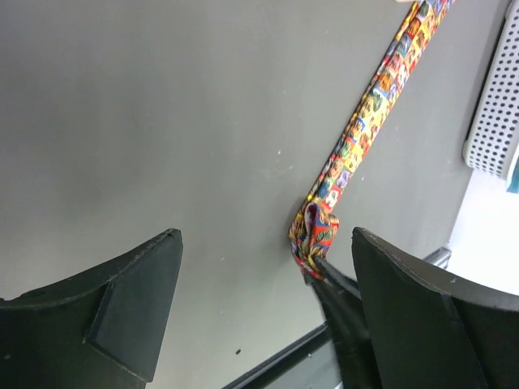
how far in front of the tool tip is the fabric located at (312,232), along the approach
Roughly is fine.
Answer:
0.07 m
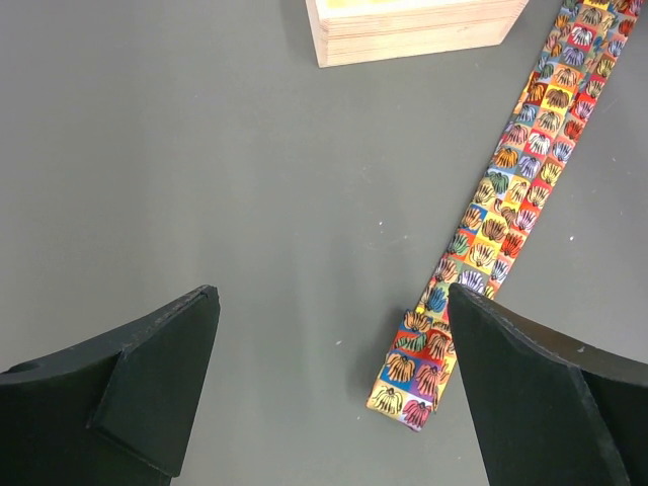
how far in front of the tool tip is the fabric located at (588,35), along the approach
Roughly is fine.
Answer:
0.27 m
